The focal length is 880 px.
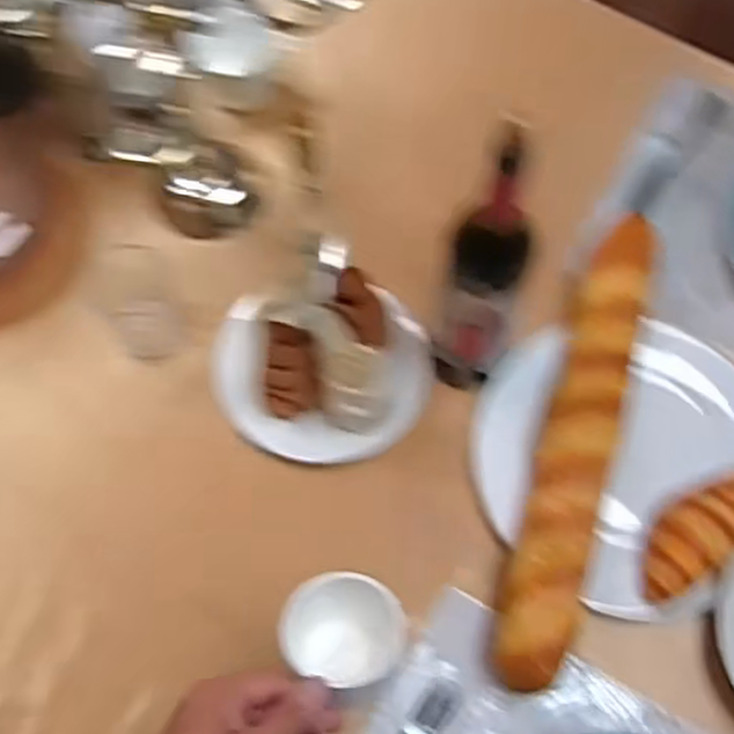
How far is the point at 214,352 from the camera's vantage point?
0.831 m

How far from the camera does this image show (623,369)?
0.798 metres

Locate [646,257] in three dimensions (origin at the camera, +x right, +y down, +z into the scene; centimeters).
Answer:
(26.7, -10.4, 83.7)

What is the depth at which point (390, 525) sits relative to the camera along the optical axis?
30.76 inches

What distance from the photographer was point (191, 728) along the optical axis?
486 millimetres

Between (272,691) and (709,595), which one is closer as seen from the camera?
(272,691)

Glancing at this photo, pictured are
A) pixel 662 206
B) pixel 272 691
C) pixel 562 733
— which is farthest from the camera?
pixel 662 206

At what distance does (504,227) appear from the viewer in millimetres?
643

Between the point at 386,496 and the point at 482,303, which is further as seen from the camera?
the point at 386,496

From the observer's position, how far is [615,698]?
28.55 inches

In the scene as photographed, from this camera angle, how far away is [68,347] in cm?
85.1

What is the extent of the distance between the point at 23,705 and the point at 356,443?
35.7 cm

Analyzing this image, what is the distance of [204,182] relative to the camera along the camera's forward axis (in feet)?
3.033

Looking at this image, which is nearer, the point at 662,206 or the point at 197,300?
the point at 197,300

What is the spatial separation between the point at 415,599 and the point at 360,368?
0.207 meters

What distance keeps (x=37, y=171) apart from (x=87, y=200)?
6.7 centimetres

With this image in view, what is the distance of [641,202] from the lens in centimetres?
95.3

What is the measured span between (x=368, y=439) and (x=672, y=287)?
39.9 centimetres

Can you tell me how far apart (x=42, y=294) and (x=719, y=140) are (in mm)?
726

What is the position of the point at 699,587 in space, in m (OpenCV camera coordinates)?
(0.287, 0.190, 0.731)

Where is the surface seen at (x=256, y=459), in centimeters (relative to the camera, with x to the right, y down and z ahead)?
(-9.9, 8.4, 80.2)

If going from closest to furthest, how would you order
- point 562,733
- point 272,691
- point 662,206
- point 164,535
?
point 272,691
point 562,733
point 164,535
point 662,206

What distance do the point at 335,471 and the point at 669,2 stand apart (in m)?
1.137
